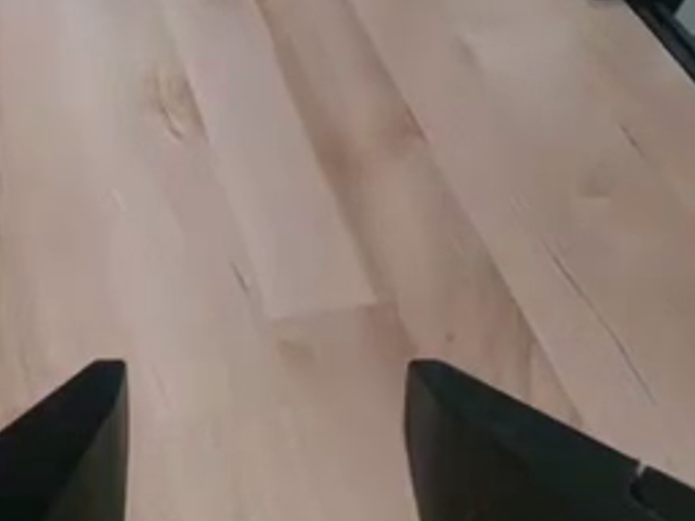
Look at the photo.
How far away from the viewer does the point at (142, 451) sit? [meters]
0.266 meters
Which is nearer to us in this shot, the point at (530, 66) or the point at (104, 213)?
The point at (104, 213)
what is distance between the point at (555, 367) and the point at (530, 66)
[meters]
0.174 meters
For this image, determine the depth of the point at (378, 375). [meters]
0.306 meters
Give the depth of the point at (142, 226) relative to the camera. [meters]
0.321 meters
